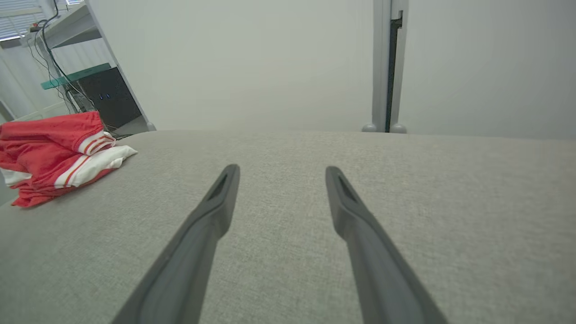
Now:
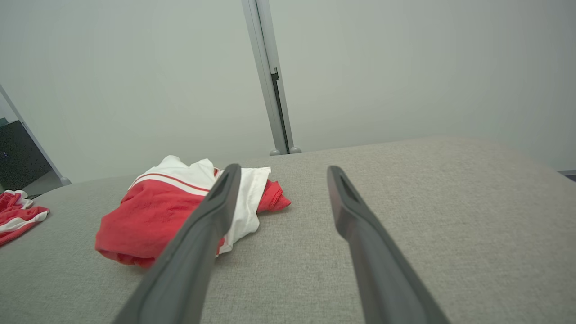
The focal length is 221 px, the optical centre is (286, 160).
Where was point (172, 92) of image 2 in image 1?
[261, 39]
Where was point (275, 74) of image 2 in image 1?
[398, 19]
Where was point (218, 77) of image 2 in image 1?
[318, 22]
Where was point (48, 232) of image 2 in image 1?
[120, 184]
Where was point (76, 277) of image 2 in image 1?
[137, 262]
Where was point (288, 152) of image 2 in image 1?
[387, 129]
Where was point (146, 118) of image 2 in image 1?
[229, 69]
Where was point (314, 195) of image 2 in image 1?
[512, 220]
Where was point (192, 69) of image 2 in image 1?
[289, 10]
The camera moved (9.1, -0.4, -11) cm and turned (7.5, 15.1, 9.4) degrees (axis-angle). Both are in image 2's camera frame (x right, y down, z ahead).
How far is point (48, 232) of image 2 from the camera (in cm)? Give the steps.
Same point in image 1: (120, 184)
Lens distortion: too large to triangulate
Estimated depth ≈ 33.8 cm
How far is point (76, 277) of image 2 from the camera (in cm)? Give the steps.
Same point in image 1: (137, 262)
Lens distortion: too large to triangulate
Estimated depth ≈ 24.5 cm
